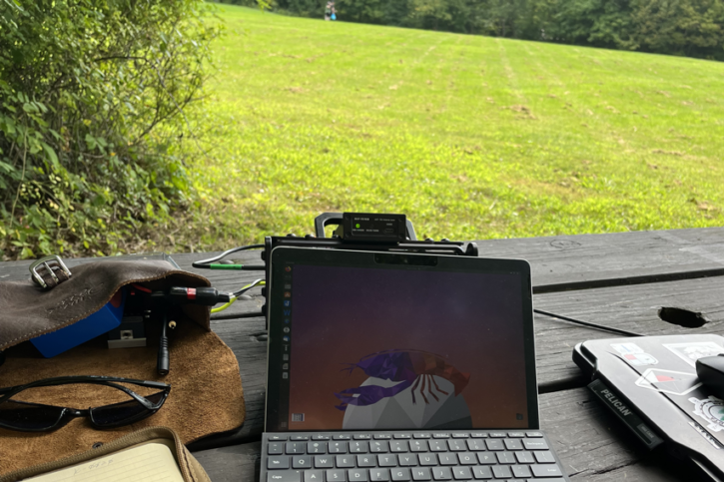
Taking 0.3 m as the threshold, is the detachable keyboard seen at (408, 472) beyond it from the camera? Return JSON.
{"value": true}
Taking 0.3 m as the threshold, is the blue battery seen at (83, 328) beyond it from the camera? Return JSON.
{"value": true}
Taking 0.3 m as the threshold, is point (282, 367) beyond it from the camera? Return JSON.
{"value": true}
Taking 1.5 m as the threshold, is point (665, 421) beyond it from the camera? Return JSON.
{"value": false}
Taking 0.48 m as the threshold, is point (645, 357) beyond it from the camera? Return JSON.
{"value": true}
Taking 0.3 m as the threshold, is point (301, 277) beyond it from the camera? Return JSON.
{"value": true}
